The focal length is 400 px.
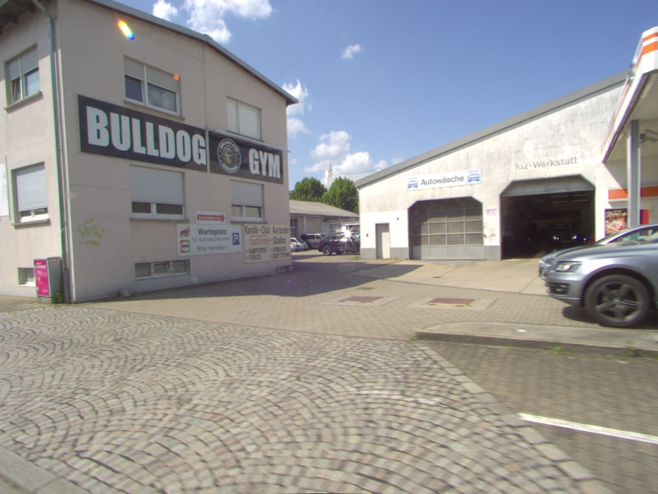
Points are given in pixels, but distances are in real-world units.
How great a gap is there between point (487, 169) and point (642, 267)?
16119 millimetres

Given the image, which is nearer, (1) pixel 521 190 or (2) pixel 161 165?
(2) pixel 161 165

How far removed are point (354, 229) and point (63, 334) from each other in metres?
51.5

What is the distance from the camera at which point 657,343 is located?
4.53 m

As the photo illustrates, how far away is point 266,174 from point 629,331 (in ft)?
44.8

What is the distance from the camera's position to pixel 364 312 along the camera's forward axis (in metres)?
7.82

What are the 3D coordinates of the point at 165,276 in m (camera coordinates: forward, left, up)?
(12.47, 5.12, -0.87)

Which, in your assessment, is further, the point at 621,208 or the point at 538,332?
the point at 621,208

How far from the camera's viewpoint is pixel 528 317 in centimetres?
674

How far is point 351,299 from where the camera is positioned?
30.6 ft

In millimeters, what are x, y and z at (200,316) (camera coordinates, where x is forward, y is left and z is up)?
(7855, 2532, -1309)

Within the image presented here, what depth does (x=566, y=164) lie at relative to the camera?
18984 millimetres

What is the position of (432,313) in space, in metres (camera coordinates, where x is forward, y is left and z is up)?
(7.39, -1.88, -1.17)

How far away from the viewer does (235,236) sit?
15070 millimetres

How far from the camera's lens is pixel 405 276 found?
51.2ft

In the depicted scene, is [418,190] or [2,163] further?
[418,190]

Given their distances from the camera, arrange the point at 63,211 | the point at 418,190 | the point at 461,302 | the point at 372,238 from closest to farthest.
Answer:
the point at 461,302 < the point at 63,211 < the point at 418,190 < the point at 372,238

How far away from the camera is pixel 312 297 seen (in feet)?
34.1

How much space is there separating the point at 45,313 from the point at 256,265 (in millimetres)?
8179

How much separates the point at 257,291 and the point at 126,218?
13.8 feet

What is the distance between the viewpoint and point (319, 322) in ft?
22.8

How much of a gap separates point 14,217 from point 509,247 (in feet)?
72.5

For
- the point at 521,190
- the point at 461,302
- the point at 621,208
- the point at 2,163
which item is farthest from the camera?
the point at 521,190
